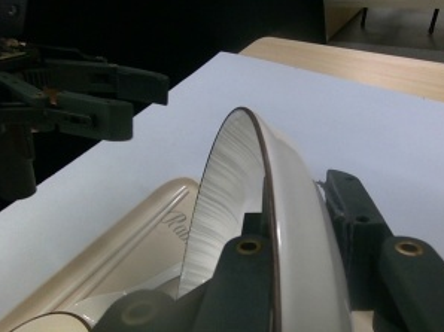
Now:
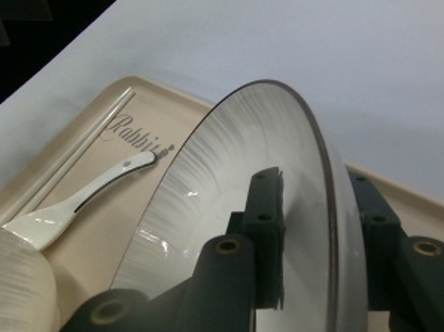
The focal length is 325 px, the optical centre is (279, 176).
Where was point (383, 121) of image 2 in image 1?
hidden
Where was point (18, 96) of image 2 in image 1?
[78, 167]
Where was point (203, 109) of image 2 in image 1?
hidden
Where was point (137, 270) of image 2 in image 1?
out of view
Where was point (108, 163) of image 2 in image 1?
[163, 256]
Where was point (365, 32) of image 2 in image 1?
[386, 178]
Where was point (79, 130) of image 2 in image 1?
[138, 218]
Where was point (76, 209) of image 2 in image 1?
hidden
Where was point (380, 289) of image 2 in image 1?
on the gripper
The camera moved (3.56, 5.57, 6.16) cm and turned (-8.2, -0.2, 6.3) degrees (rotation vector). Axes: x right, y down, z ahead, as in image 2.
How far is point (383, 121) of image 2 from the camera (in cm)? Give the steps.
Same point in image 1: hidden, so can't triangulate
Depth by eye ~ 19.6 cm
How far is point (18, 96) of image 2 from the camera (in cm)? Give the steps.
Same point in image 1: (78, 167)
Lens distortion: small
With the camera's turn undone = (78, 167) rotated by (8.2, 0.2, -6.3) degrees = (75, 143)
Parallax in x = 75 - 18 = 57 px
Pixels from centre = 75 - 279 = -204 px
Depth = (focal length * move right - pixels from centre * move ahead) / parallax = (325 * 3.56 - (-204) * 6.16) / 57 = (1157 - (-1256.64)) / 57 = 2413.64 / 57 = 42.3 cm
